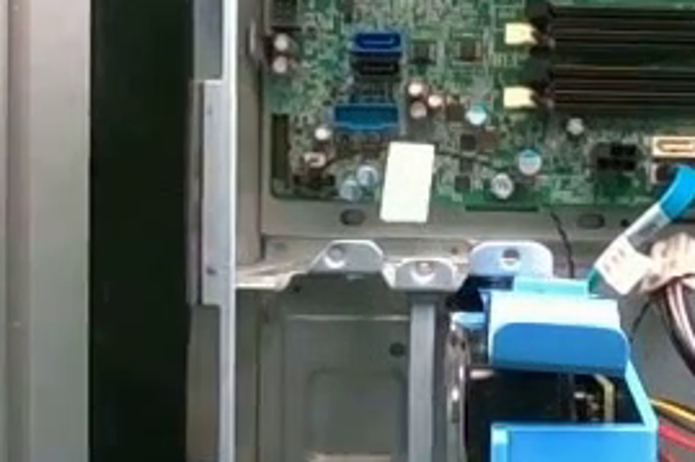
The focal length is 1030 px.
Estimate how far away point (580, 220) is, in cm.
35.1
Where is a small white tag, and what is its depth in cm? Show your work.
Location: (406, 189)
Opposite edges: (404, 219), (411, 142)
Size in pixels = sqrt((411 - 404)**2 + (219 - 142)**2) = 77 px
Actual size ~ 2.3 cm
Depth = focal length * actual size / size in pixels = 1030 * 2.3 / 77 = 30.8 cm
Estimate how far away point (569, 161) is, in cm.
34.8
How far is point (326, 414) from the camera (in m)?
0.366
